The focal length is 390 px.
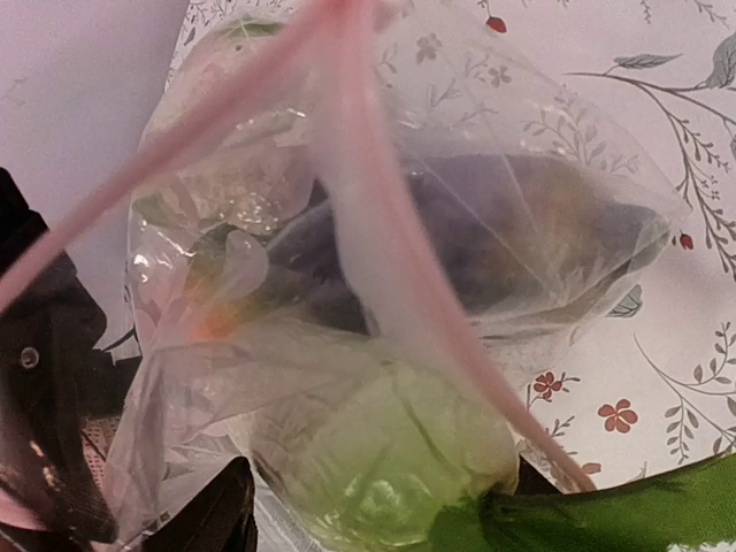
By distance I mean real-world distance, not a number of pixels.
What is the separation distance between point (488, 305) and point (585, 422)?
7.1 centimetres

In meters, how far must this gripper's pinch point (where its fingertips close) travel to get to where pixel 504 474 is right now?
0.035

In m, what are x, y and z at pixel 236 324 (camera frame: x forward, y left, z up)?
(0.163, 0.058, -0.022)

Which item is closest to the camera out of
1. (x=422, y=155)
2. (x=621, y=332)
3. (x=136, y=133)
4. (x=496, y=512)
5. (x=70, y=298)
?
(x=496, y=512)

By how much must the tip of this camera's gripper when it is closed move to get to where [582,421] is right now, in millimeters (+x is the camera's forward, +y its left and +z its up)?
(54, -92, -12)

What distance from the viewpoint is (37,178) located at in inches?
15.88

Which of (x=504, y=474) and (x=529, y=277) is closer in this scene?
(x=504, y=474)

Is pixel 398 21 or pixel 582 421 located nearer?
pixel 582 421

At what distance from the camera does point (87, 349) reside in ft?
0.337

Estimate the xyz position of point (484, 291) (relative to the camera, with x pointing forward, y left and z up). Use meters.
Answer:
(0.154, -0.046, -0.007)

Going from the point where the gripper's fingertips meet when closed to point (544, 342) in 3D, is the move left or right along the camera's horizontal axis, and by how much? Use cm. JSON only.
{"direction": "right", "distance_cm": 7.4}

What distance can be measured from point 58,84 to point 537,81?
552 millimetres

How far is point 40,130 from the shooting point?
1.227ft

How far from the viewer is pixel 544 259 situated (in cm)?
14.6

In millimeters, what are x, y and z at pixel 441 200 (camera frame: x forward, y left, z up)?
(162, -30, 31)

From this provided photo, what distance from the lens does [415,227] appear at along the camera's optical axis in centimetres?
16.2

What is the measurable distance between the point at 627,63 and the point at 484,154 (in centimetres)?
7.5

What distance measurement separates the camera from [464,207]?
0.159 meters

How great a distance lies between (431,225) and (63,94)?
527 mm

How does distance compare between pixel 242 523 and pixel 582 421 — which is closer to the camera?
pixel 242 523

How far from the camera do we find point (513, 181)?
0.153 m

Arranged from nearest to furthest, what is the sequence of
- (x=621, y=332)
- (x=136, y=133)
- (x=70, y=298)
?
(x=70, y=298) < (x=621, y=332) < (x=136, y=133)

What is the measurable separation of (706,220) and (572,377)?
0.086 m

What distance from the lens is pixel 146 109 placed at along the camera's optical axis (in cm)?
45.5

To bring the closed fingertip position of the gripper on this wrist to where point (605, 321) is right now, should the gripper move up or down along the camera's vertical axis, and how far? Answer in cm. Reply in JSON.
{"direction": "up", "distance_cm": 3.4}

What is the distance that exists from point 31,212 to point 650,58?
0.230 metres

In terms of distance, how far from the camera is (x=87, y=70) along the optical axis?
1.240 ft
